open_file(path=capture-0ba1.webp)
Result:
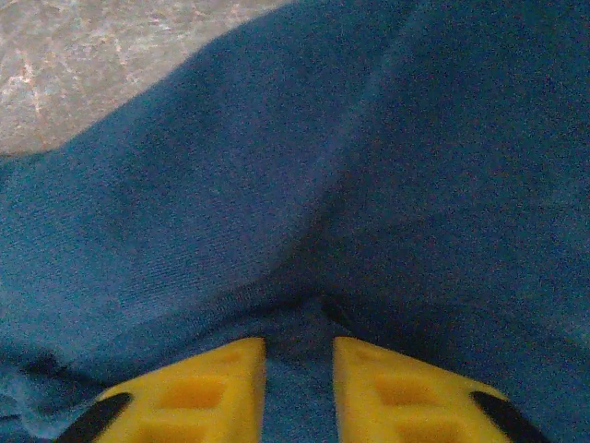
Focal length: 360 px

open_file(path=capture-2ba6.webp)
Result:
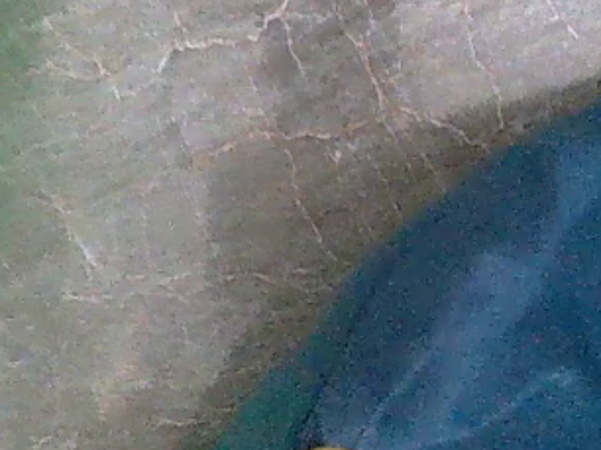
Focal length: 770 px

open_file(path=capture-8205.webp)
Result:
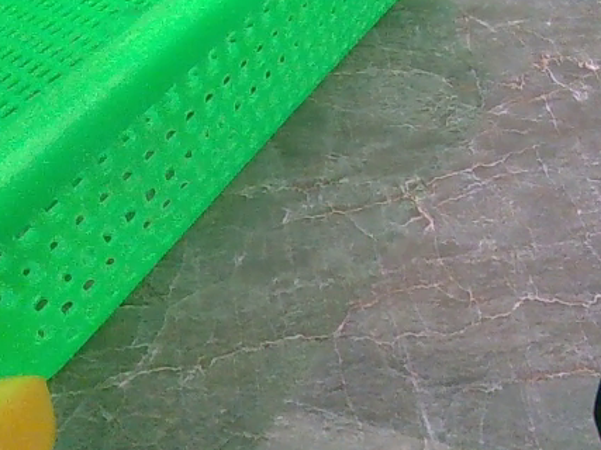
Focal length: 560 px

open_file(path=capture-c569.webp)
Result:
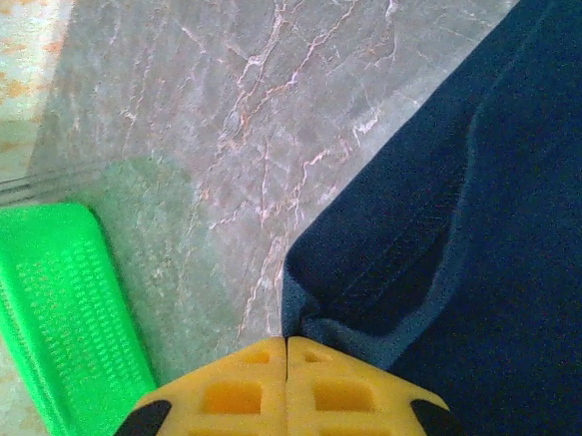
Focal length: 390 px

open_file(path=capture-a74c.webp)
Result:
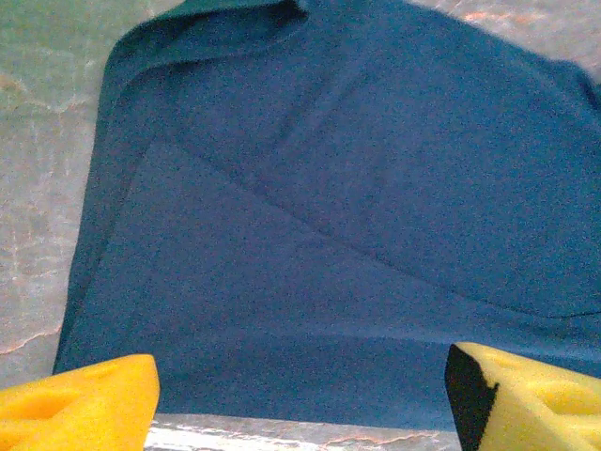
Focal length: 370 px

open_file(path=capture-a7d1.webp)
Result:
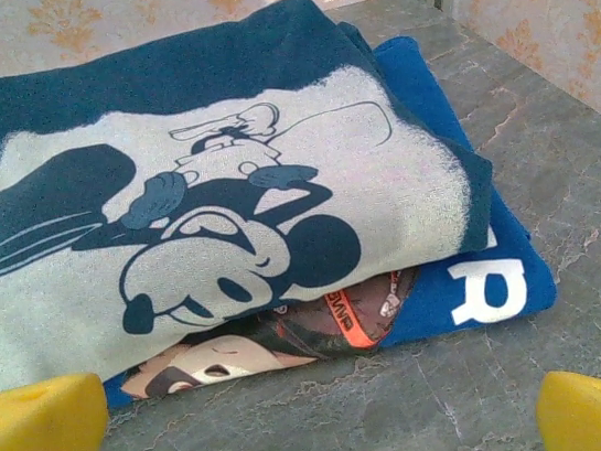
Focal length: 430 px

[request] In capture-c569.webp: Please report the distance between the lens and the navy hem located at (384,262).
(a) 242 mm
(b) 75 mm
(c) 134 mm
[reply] c
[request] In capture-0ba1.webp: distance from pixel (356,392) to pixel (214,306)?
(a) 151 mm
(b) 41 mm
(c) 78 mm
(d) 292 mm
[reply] b
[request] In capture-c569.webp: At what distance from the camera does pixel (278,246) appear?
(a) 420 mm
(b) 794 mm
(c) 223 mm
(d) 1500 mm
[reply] c
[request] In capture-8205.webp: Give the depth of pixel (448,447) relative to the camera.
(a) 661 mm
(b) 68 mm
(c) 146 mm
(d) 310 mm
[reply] c
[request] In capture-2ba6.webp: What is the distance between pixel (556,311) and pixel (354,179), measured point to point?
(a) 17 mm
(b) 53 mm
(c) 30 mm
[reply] b
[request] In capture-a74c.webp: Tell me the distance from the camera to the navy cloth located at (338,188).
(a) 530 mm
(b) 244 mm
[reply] b
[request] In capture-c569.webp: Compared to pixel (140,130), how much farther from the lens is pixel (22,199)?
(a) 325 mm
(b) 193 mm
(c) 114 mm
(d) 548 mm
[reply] a
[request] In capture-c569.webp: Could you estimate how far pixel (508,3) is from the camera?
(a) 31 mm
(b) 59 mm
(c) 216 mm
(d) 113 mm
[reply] d
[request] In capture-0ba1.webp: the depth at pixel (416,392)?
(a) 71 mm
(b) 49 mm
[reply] a
